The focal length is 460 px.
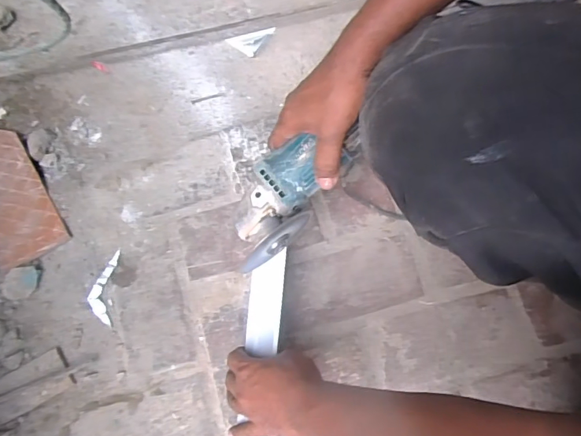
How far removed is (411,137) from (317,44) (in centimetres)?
52.5

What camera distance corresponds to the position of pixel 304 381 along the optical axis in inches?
17.09

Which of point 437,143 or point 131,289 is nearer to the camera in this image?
point 437,143

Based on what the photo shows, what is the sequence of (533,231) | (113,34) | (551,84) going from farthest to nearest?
(113,34)
(533,231)
(551,84)

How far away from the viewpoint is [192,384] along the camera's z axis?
602 mm

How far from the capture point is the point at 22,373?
0.60 m

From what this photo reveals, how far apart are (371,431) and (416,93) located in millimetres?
227

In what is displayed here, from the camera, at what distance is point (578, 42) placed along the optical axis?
247mm

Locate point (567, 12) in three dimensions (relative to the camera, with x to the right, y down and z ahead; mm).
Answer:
(155, -115, 258)

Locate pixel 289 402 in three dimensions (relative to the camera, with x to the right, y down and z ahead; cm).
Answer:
(-0.1, 17.4, 43.4)

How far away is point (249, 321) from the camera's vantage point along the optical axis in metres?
0.59

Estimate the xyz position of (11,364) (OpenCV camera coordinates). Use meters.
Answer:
(-0.370, 0.194, 0.605)

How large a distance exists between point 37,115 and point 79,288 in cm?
29.3

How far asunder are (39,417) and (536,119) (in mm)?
657

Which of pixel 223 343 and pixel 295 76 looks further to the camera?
pixel 295 76

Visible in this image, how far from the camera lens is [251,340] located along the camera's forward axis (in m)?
0.57

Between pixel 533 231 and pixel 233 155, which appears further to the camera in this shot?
pixel 233 155

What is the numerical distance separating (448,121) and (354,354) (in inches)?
16.48

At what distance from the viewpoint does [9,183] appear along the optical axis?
0.67m

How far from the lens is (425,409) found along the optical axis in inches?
12.02

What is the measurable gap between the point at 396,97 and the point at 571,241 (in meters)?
0.13

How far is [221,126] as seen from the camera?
70.8 centimetres

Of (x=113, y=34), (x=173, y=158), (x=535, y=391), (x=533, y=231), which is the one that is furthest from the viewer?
(x=113, y=34)
